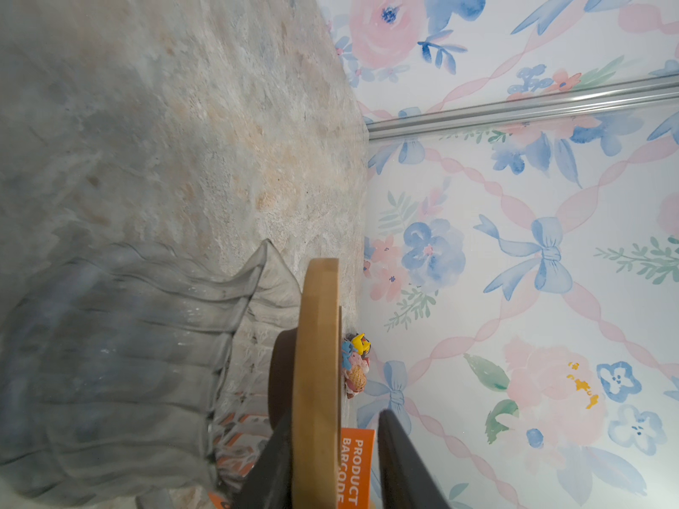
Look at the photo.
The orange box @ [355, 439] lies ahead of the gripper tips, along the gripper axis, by 73 mm.
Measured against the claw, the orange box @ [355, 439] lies right.
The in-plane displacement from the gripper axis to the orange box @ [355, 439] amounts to 12 mm right and 119 mm down.
